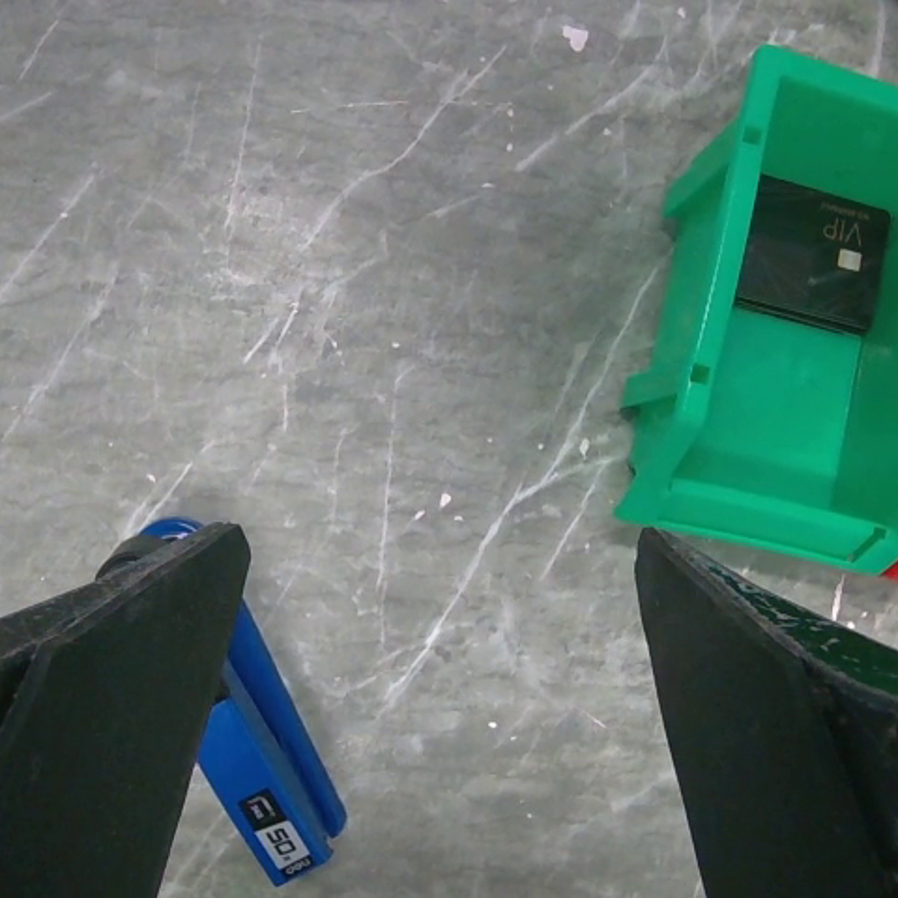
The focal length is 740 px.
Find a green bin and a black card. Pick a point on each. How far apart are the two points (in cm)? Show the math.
Green bin: at (792, 438), depth ~ 34.2 cm
Black card: at (816, 244), depth ~ 33.6 cm
Gap in the image plane ~ 9.0 cm
Depth gap = 34.2 - 33.6 = 0.6 cm
Total distance = sqrt(gap in the image plane**2 + depth gap**2) = sqrt(9.0**2 + 0.6**2) = 9.0 cm
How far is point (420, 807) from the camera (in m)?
0.321
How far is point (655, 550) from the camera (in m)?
0.144
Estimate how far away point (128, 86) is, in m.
0.317
